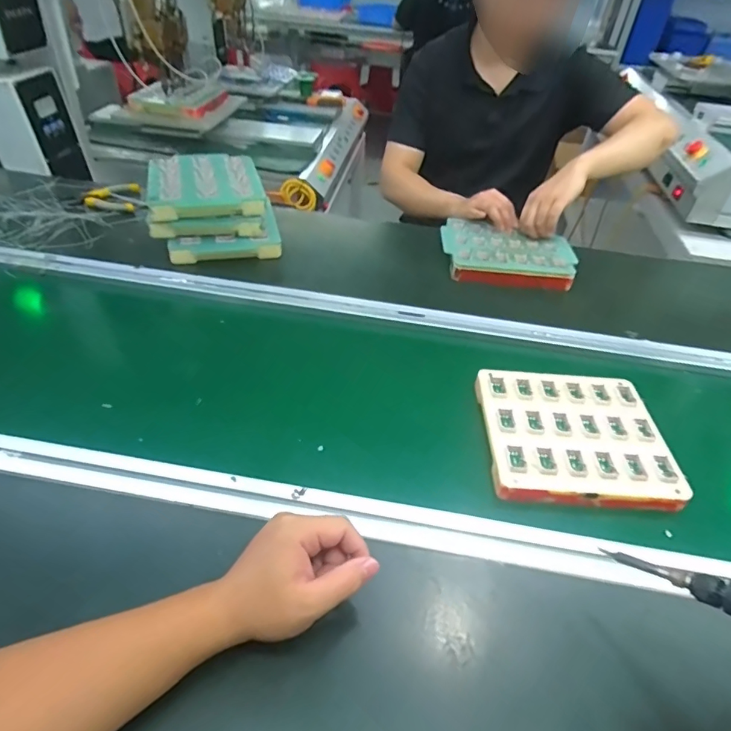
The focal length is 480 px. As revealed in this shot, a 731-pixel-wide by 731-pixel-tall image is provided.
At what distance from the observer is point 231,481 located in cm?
48.4

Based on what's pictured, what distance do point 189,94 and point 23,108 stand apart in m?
0.39

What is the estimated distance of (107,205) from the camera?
873mm

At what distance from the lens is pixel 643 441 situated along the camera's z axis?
548 mm

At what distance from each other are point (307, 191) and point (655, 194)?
790 millimetres

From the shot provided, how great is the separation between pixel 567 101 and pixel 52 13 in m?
1.06

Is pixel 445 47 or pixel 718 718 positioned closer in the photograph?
pixel 718 718

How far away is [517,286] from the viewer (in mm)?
806

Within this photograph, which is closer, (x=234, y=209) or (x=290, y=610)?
(x=290, y=610)

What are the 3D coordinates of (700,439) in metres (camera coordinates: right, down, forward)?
(1.030, 0.229, 1.479)

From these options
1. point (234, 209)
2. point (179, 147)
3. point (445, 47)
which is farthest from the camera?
point (179, 147)

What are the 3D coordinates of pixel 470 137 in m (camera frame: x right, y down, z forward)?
(0.231, -0.500, 1.057)

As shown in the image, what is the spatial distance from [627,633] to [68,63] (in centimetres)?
136.2

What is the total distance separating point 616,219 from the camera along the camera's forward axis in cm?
125.8

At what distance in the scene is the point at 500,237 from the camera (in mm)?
862

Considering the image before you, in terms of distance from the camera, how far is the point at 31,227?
2.594ft

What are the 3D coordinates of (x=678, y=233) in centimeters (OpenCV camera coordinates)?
(63.2, -26.8, 97.3)

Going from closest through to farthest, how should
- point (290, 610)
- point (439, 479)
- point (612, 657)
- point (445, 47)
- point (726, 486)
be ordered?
point (290, 610)
point (612, 657)
point (439, 479)
point (445, 47)
point (726, 486)

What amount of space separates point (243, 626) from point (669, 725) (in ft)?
1.10

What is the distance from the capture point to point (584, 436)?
54.5 cm

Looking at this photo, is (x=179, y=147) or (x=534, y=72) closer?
(x=534, y=72)

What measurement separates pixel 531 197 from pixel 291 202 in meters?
0.53

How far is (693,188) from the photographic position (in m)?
0.91
